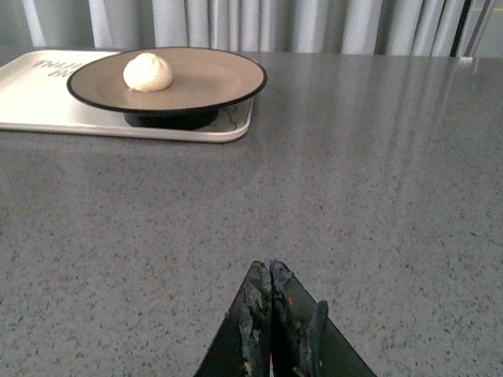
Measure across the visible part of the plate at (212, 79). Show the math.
True size ≈ 21.7 cm
Edges: (67, 81), (265, 81)
Size in pixels = 265 - 67 = 198 px
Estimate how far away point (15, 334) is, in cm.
24.8
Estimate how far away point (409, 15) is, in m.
0.70
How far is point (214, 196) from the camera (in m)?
0.37
